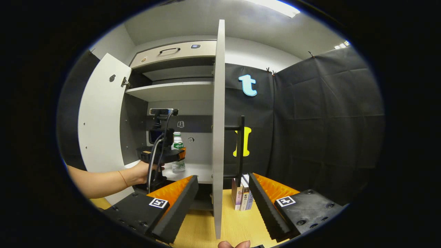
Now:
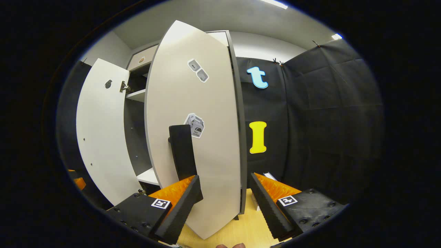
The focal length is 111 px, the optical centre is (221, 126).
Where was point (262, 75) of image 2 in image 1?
[252, 83]
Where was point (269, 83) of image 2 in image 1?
[259, 92]
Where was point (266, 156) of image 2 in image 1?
[249, 161]
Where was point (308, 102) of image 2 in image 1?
[293, 112]
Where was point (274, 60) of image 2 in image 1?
[267, 69]
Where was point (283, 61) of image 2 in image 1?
[275, 71]
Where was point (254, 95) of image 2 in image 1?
[242, 102]
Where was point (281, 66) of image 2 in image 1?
[273, 75]
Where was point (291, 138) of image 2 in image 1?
[275, 145]
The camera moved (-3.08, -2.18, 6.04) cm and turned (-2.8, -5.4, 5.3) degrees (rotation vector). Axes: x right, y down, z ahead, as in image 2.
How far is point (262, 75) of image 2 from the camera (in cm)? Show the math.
Match in image 1: (252, 83)
Lens distortion: too large to triangulate
Depth by eye ≈ 103.7 cm
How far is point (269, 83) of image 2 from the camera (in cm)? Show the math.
Match in image 1: (259, 92)
Lens distortion: too large to triangulate
Depth by eye ≈ 103.9 cm
